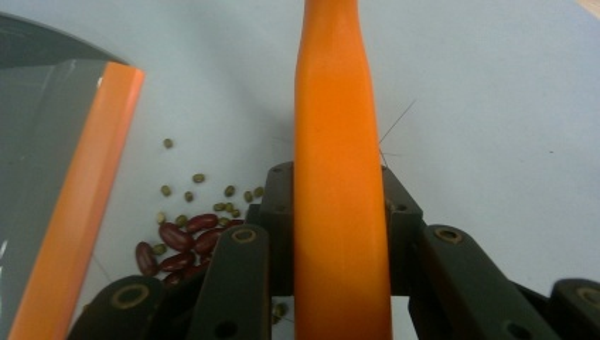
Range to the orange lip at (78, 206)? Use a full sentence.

Along the camera's viewing axis, the orange lip at (78, 206) is 13.2 cm out.

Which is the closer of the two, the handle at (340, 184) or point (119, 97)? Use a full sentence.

The handle at (340, 184) and point (119, 97) differ in depth, and the closer of them is the handle at (340, 184).

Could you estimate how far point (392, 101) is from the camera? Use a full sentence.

The distance between the lens and point (392, 101) is 16.3 cm.

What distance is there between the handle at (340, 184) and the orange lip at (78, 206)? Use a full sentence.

The orange lip at (78, 206) lies at a distance from the handle at (340, 184) of about 12.0 cm.

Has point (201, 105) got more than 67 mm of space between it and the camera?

Yes

